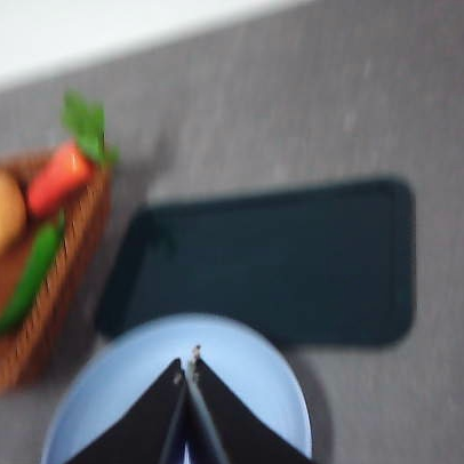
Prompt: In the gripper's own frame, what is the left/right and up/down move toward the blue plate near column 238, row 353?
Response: Right 1.5 in, down 4.9 in

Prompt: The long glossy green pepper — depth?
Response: 21.1 in

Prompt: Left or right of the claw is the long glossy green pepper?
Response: Left

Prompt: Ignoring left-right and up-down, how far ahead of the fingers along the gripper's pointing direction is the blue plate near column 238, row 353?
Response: 9.2 in

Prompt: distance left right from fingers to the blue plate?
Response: Right 1.5 in

